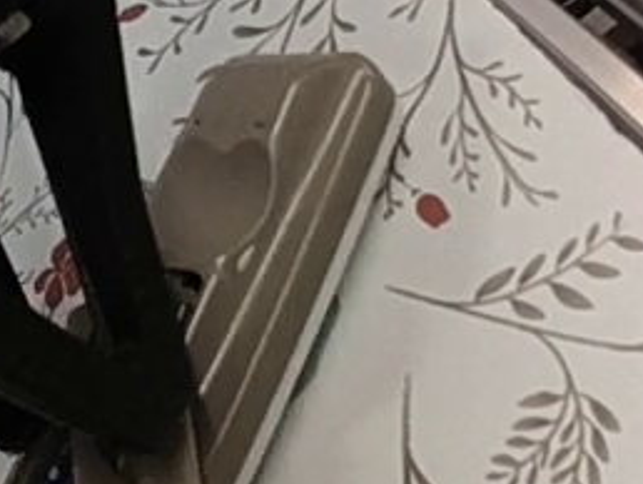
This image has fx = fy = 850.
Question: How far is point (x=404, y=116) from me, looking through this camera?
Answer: 7.0 inches.

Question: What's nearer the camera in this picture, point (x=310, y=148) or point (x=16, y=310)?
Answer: Point (x=16, y=310).

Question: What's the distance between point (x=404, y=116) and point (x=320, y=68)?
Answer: 1.0 inches.

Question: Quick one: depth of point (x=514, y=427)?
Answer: 5.4 inches.

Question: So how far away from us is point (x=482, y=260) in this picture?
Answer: 6.1 inches.

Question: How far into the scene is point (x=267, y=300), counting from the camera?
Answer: 5.7 inches.

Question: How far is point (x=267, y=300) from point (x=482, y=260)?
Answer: 1.6 inches.

